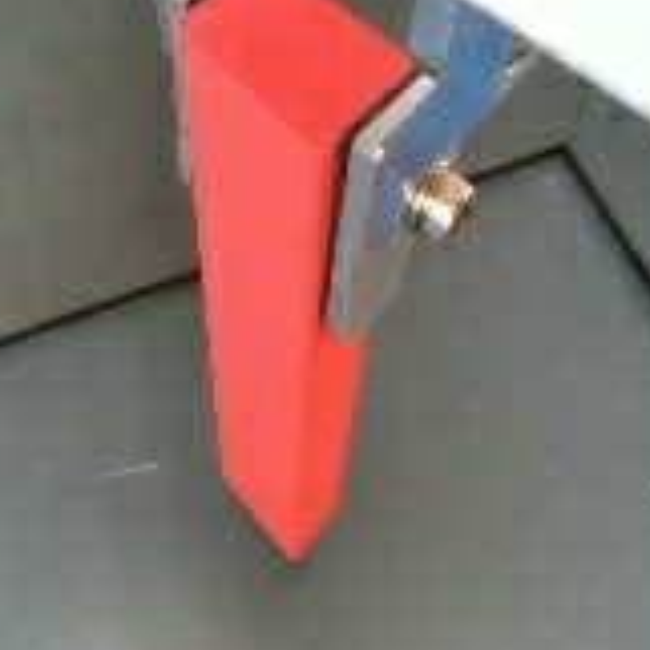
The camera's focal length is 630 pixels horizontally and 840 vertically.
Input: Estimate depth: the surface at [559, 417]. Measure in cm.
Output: Its depth is about 31.9 cm.
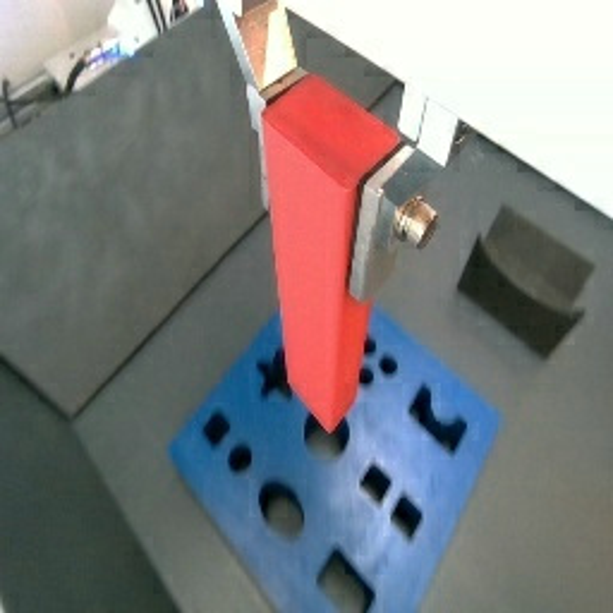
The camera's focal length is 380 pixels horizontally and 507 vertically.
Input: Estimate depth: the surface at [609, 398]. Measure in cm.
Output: Its depth is about 41.6 cm.
